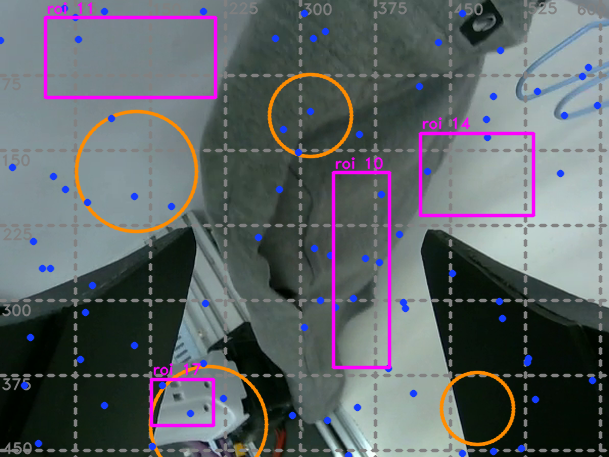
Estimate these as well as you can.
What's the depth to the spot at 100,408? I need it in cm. 8.8 centimeters
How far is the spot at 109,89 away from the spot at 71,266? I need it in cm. 27.8 centimeters
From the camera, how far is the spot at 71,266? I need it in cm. 57.6 centimeters
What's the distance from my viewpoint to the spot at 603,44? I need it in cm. 66.5 centimeters
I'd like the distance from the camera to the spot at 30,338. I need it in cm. 6.6 centimeters
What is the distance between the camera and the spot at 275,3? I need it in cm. 15.0 centimeters
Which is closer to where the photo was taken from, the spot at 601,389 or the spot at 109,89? The spot at 601,389
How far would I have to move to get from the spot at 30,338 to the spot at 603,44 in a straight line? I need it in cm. 87.1 centimeters
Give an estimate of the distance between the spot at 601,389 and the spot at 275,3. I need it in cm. 15.1 centimeters
